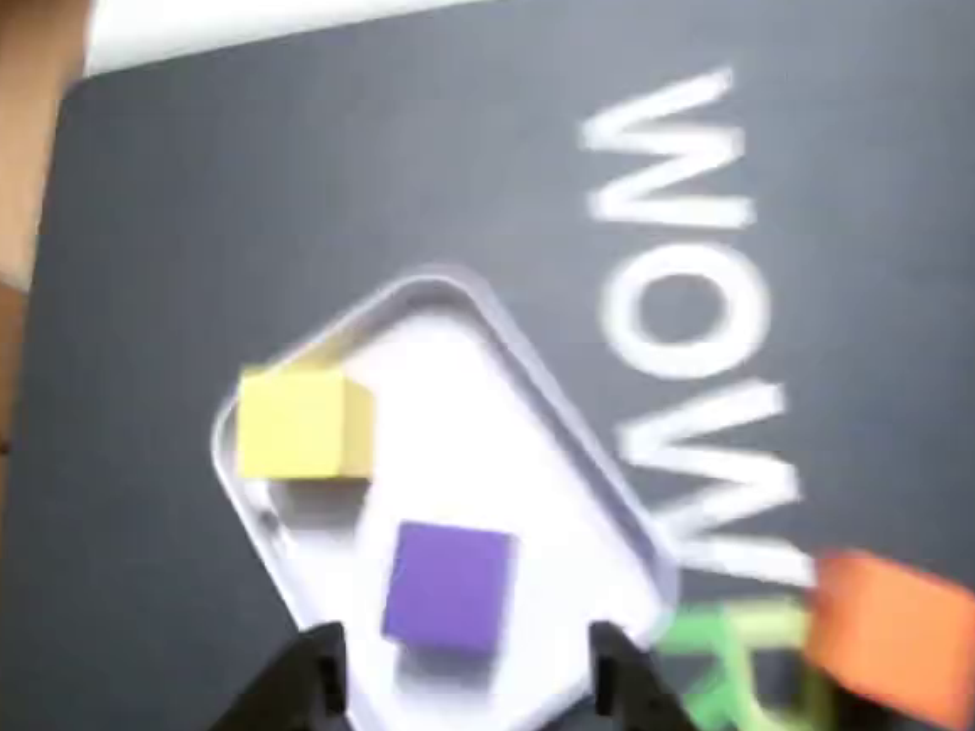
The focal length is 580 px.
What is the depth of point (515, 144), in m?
0.182
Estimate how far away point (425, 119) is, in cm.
18.8
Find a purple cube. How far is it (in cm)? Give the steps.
Position in the image: (452, 573)
Opposite edges: (439, 648), (456, 527)
Span in the image = √((456 − 439)² + (648 − 527)²) = 122 px
True span ≈ 2.7 cm
Distance from the camera = focal length × true span / span in the image = 580 × 2.7 / 122 = 12.8 cm
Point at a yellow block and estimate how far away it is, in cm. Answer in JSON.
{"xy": [306, 421], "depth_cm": 14.8}
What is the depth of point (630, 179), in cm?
17.6
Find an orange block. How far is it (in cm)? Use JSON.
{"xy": [898, 633], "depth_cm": 12.4}
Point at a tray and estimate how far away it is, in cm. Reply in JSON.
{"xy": [483, 446], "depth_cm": 16.8}
